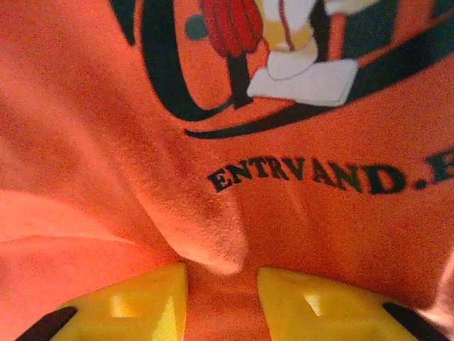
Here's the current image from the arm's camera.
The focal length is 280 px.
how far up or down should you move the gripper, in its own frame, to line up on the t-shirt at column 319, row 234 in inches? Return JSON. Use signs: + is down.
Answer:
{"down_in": -1.1}
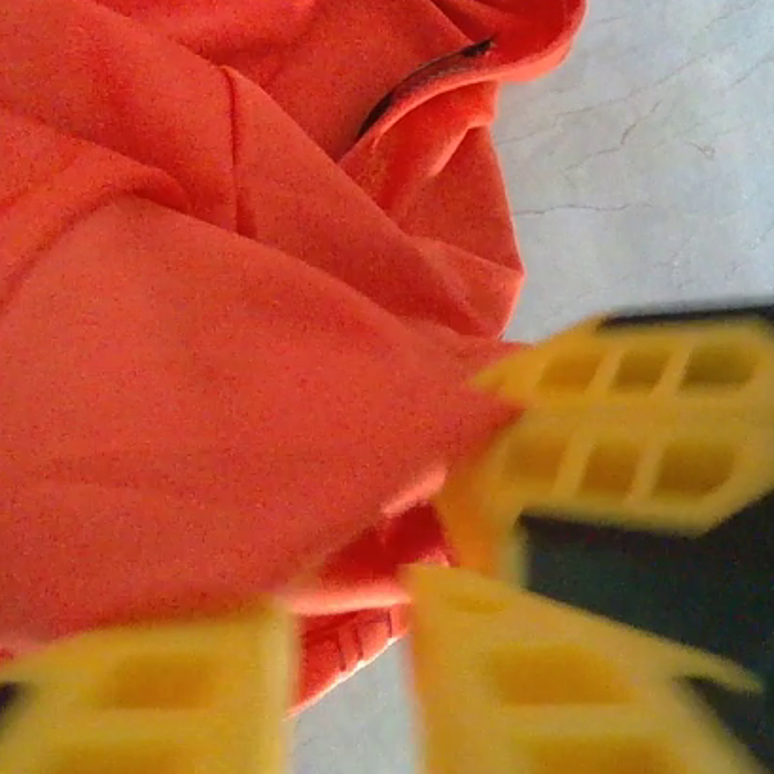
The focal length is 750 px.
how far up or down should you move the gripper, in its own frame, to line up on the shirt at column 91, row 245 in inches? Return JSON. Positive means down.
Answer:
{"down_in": -1.3}
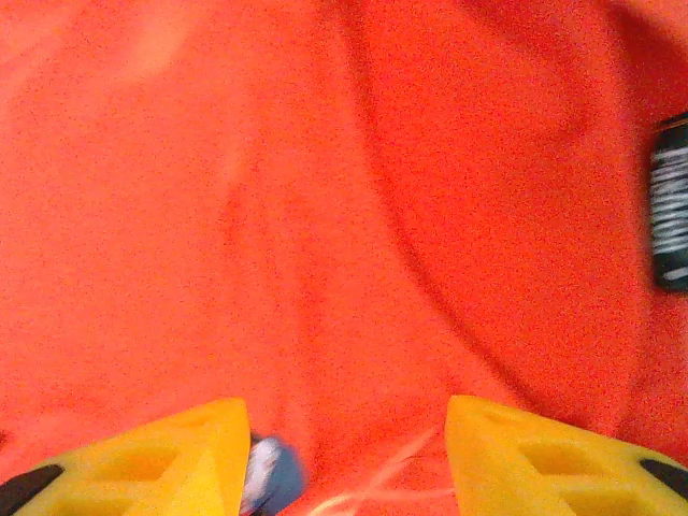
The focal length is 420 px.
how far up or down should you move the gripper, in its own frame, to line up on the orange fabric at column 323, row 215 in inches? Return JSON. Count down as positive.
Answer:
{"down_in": -0.8}
